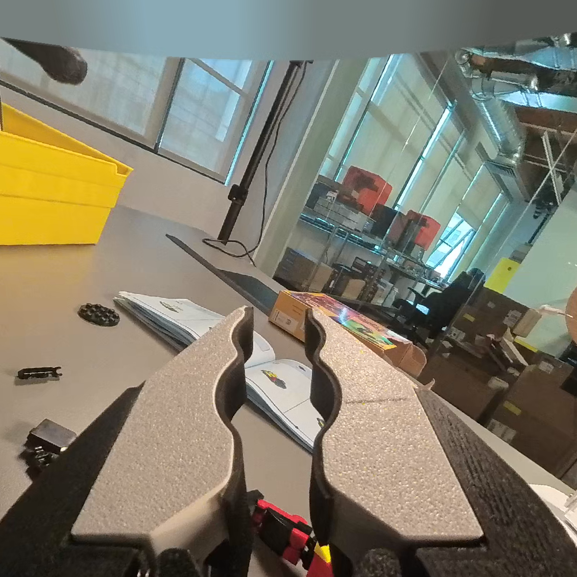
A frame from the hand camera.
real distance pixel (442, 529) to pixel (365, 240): 453 cm
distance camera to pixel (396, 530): 6 cm
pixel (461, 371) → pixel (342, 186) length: 220 cm
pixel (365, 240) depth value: 449 cm
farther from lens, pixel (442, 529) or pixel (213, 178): pixel (213, 178)
